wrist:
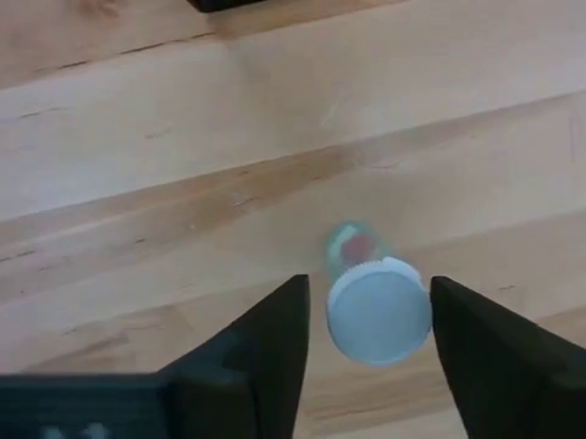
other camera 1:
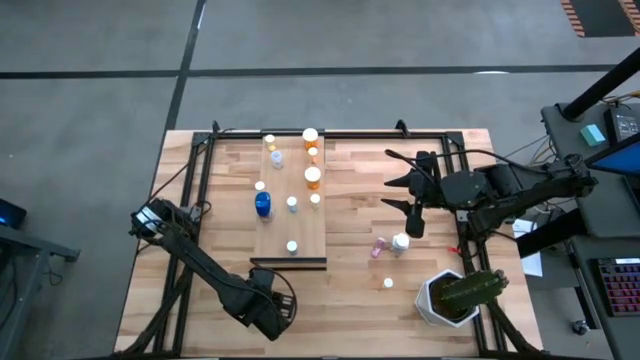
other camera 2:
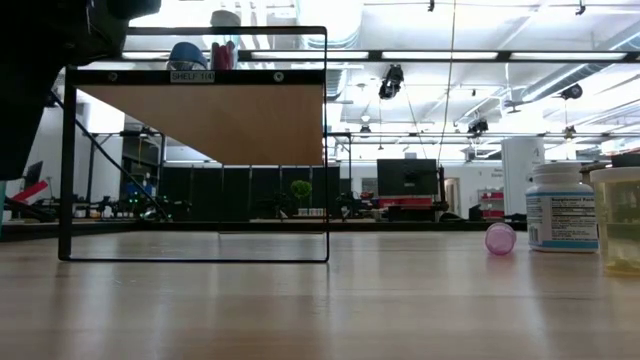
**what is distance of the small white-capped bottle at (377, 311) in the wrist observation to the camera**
9.4 cm.

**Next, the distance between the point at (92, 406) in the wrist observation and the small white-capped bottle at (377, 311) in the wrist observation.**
6.9 cm.

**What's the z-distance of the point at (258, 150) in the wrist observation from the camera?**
14.8 cm.

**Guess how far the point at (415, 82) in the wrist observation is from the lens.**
14.2 cm.

